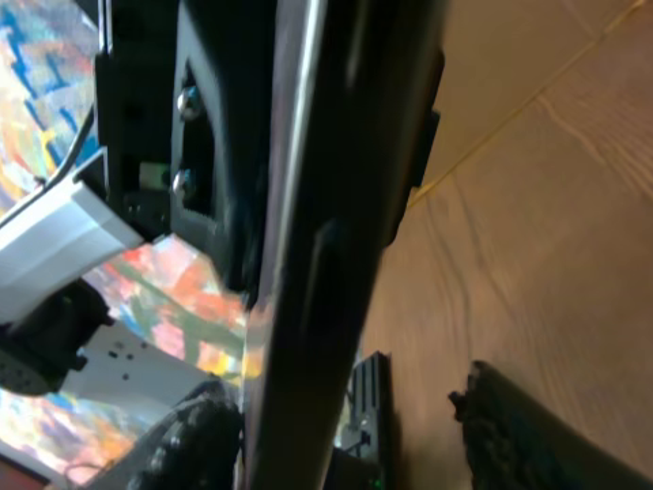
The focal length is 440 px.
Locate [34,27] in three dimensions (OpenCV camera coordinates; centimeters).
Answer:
(-54.5, -40.6, 82.5)

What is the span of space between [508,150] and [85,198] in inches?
27.22

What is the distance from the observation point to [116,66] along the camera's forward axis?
129 millimetres

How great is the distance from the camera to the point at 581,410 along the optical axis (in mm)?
383

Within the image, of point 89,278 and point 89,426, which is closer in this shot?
point 89,278

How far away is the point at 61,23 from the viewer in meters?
0.819

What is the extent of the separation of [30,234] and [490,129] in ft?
2.580

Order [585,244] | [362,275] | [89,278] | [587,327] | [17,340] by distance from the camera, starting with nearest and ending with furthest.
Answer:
[362,275] → [17,340] → [587,327] → [585,244] → [89,278]

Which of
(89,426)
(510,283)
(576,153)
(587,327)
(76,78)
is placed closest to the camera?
(587,327)

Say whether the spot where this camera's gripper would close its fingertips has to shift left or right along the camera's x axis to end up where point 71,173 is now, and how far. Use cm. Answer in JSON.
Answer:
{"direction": "left", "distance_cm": 14.8}

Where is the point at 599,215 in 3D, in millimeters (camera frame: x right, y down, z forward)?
(315, -34, 500)

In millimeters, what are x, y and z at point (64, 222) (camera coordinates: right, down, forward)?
(-158, -14, 267)

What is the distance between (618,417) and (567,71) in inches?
24.54

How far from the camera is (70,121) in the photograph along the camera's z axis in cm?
91.4

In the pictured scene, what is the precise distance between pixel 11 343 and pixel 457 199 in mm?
681

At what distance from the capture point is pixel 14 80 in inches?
34.54

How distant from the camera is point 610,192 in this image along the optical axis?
1.668 feet

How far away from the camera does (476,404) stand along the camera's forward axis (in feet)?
0.256

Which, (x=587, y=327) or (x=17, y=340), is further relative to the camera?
(x=587, y=327)

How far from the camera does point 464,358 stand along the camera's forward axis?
538 millimetres

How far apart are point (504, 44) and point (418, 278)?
439 millimetres

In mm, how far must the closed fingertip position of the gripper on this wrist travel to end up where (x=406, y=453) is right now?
485

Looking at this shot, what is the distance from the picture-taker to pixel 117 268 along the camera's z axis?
112.3 centimetres

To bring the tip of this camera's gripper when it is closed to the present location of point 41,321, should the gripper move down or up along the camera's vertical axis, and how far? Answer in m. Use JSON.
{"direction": "down", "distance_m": 0.028}

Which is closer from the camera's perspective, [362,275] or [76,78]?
[362,275]

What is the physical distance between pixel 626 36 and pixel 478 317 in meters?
0.514

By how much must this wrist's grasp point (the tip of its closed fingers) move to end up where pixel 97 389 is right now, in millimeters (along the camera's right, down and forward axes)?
(-195, 88, 280)
